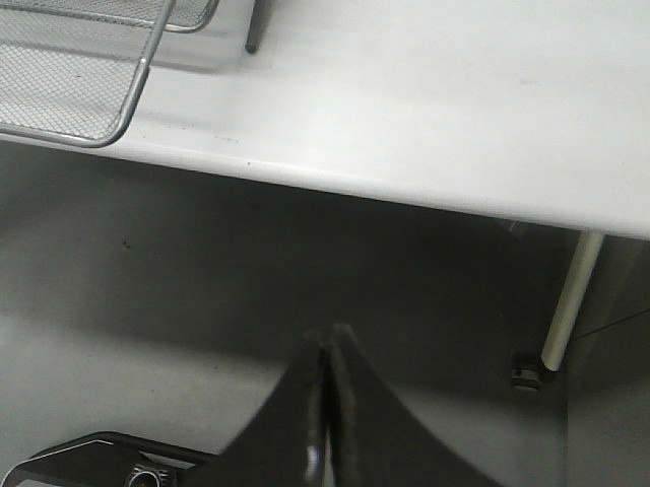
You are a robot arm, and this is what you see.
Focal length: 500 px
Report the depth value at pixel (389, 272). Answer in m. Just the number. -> 1.11
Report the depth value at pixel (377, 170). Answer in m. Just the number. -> 0.40
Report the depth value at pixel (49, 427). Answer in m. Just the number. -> 1.00
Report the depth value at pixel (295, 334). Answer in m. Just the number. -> 1.07
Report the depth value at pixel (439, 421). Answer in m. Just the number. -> 0.99
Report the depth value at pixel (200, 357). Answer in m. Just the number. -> 1.06
